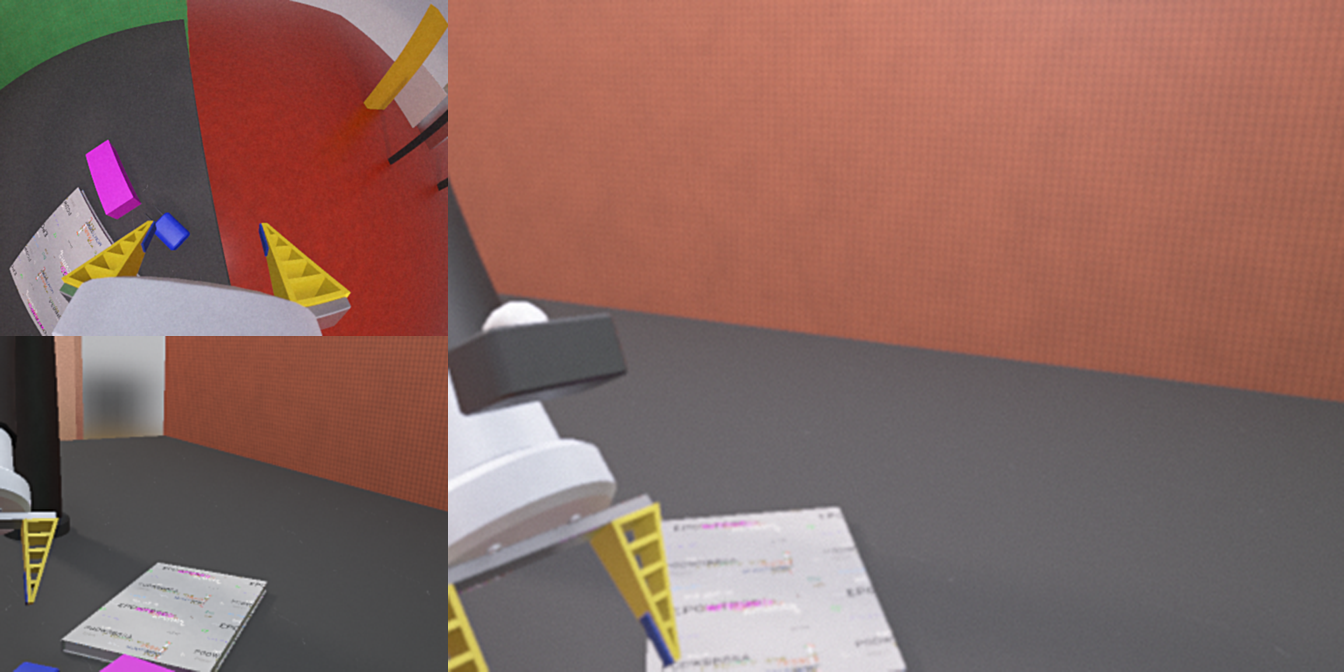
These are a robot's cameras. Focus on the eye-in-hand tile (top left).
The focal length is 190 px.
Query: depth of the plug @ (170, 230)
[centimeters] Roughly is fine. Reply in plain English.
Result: The plug @ (170, 230) sits 16 centimeters from the camera.
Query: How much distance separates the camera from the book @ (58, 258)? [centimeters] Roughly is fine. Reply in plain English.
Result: The distance between the lens and the book @ (58, 258) is 14 centimeters.
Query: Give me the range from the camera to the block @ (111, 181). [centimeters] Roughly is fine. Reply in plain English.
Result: In camera coordinates, the block @ (111, 181) has a depth of 17 centimeters.
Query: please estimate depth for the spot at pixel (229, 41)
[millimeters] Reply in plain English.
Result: The spot at pixel (229, 41) lies at roughly 1639 millimeters from the camera.
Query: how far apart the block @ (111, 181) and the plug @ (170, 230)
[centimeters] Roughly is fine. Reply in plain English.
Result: Taking depth into account, the block @ (111, 181) and the plug @ (170, 230) are 8 centimeters apart.
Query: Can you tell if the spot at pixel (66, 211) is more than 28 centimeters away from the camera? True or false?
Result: false
